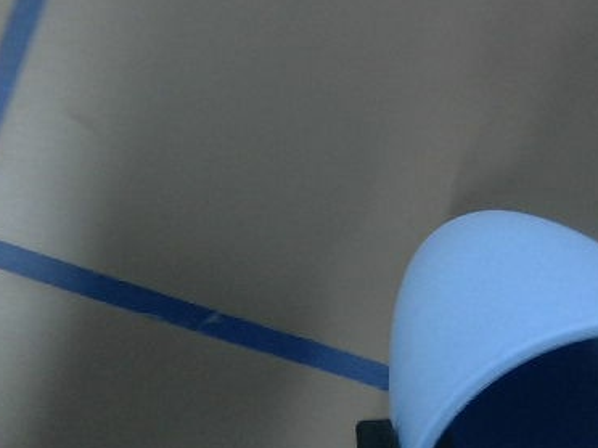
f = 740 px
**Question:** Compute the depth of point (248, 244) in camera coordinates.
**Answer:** Approx. 26.6 cm

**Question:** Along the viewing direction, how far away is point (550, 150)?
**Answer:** Approx. 26.5 cm

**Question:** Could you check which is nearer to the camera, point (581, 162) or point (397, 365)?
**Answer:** Point (397, 365)

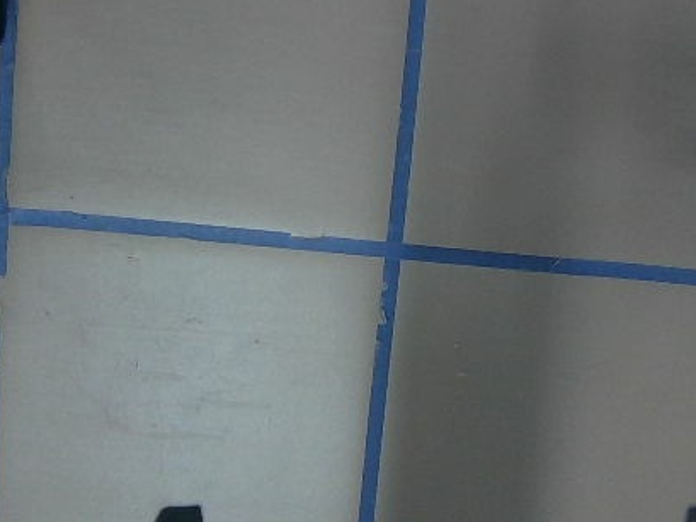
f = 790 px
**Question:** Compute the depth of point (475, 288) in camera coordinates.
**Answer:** Approx. 48.8 cm

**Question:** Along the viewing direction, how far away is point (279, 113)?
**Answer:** Approx. 47.8 cm

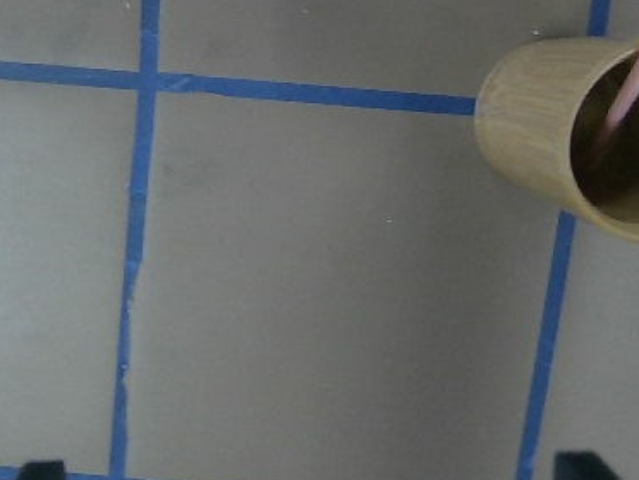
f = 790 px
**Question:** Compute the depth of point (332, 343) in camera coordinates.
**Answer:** Approx. 46.4 cm

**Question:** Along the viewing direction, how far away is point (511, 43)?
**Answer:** Approx. 42.8 cm

